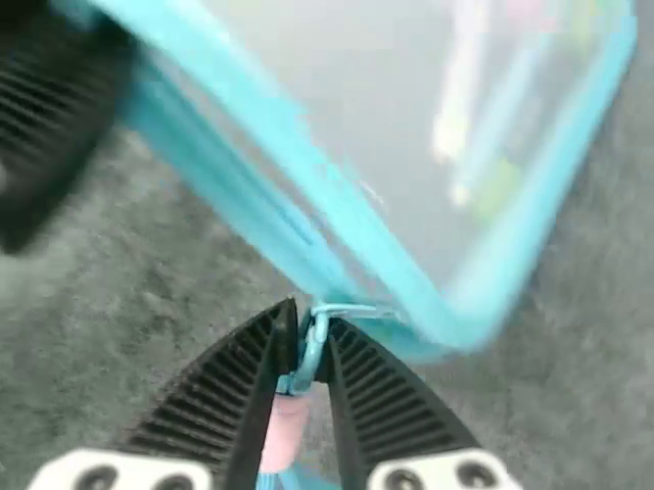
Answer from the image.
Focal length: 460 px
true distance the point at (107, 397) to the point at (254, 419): 14 cm
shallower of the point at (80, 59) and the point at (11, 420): the point at (80, 59)
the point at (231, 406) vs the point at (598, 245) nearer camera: the point at (231, 406)
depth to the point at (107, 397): 20 cm
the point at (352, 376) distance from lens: 10 cm
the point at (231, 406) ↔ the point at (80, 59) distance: 8 cm
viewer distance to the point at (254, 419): 10 cm
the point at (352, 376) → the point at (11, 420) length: 18 cm
